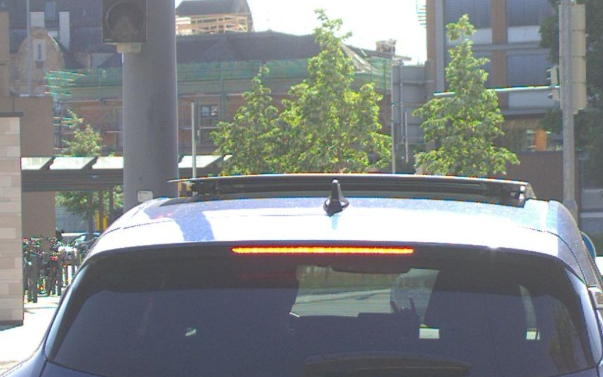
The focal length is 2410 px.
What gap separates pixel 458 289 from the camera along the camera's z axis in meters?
5.18

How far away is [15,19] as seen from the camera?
232 feet

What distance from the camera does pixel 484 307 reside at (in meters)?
5.23

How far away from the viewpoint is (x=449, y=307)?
5.22 meters

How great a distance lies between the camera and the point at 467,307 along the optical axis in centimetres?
521
